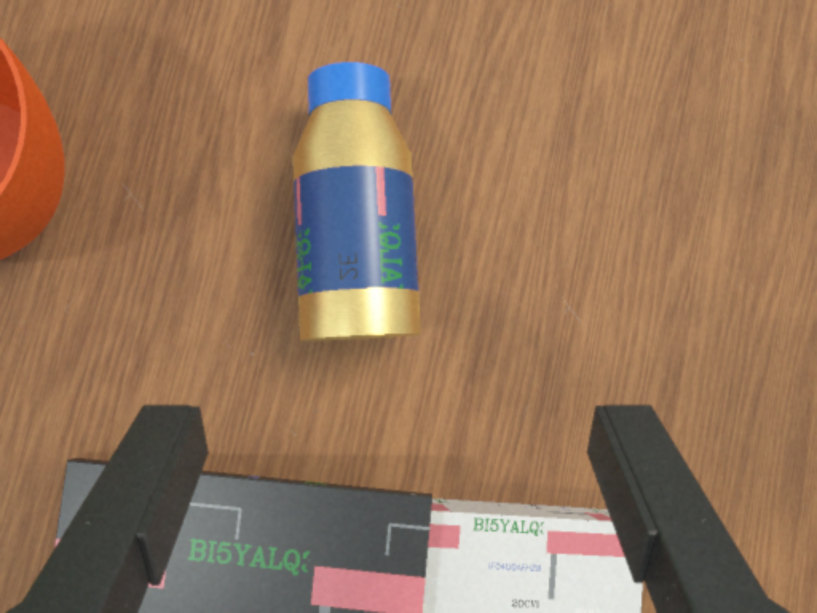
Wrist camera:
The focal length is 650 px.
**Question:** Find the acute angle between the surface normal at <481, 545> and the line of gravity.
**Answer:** 0°.

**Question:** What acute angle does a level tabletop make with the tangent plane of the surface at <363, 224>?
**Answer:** 1°.

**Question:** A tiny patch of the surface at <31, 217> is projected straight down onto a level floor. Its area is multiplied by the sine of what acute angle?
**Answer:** 7°.

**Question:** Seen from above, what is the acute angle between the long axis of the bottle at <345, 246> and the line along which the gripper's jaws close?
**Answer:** 87°.

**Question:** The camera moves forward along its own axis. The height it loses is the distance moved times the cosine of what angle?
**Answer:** 11°.

